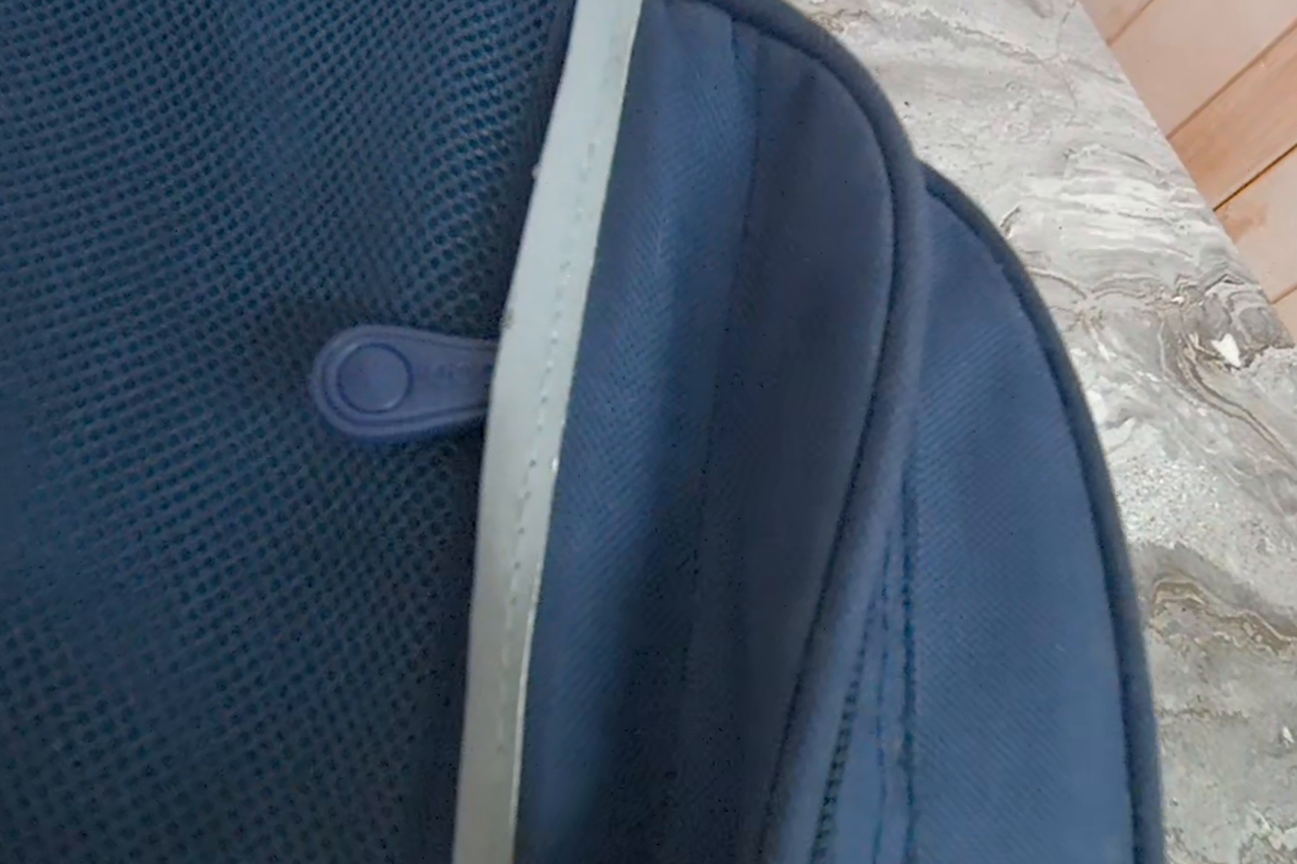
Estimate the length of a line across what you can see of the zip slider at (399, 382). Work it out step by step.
Physical size ≈ 1.4 cm
Endpoints: (391, 440), (408, 329)
Apparent size = sqrt((408 - 391)^2 + (440 - 329)^2) = 112 px
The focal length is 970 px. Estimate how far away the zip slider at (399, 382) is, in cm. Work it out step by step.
Distance from the camera = focal length * physical size / apparent size = 970 * 1.4 / 112 = 12.1 cm
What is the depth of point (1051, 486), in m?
0.129
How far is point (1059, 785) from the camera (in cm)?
11.8
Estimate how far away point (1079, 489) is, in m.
0.130
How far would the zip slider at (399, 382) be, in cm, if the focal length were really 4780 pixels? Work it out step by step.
Distance from the camera = focal length * physical size / apparent size = 4780 * 1.4 / 112 = 59.8 cm
